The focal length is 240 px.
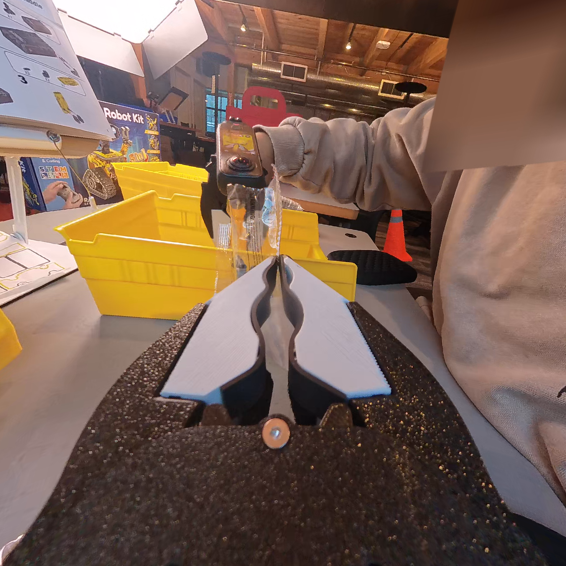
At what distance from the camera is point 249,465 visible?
1.85 inches

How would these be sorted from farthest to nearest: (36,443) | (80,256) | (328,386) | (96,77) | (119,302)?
(96,77), (119,302), (80,256), (36,443), (328,386)

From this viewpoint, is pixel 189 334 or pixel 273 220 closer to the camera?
pixel 189 334

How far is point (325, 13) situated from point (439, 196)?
12.731 feet

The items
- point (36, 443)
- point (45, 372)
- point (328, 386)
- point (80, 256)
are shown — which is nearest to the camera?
point (328, 386)

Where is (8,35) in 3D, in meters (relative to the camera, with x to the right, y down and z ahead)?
(-0.282, -0.253, 0.243)

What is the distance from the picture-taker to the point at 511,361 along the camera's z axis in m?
0.229

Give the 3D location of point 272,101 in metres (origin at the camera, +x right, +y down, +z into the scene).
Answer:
(-0.042, -0.757, 0.991)

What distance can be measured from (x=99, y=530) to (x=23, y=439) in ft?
0.635

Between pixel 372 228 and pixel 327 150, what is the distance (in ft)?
2.688

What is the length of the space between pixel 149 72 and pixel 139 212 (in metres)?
0.556

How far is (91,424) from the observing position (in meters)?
0.060

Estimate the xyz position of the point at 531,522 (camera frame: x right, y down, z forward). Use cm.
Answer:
(15.6, 15.0, 14.9)

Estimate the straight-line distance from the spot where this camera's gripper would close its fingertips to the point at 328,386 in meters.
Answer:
0.098

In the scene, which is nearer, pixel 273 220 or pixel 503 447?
pixel 273 220

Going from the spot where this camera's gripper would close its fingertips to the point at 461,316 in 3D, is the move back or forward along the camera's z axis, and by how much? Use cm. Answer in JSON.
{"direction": "forward", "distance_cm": 13.1}

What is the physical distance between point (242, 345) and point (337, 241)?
59.6 cm

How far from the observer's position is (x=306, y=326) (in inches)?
3.37

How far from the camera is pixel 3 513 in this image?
127 millimetres

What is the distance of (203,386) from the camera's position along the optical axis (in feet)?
0.217

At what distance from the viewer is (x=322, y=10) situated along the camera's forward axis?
2770mm

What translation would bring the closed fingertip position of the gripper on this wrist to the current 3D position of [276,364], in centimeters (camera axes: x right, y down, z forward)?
(-0.7, 9.8, 9.2)

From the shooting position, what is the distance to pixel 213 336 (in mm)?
81

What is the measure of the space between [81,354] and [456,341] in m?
0.399

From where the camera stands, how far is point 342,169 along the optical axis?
0.419 m

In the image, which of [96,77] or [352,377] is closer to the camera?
[352,377]

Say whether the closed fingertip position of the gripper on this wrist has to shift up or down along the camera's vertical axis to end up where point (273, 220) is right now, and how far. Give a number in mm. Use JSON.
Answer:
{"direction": "up", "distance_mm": 32}
